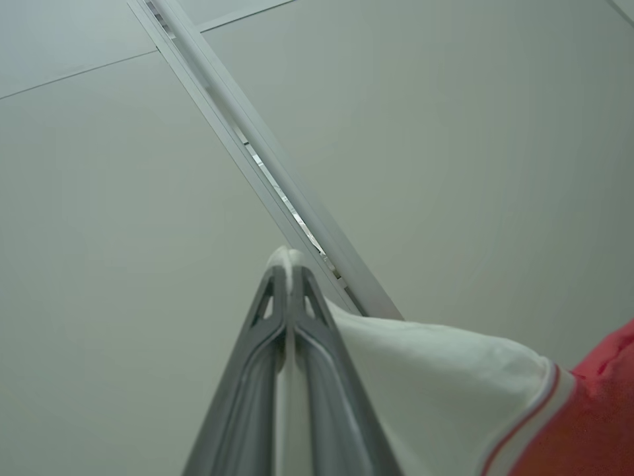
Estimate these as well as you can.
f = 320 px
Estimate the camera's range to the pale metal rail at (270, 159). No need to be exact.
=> 48 cm
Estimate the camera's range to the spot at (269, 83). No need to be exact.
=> 52 cm
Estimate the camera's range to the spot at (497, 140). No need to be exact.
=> 59 cm
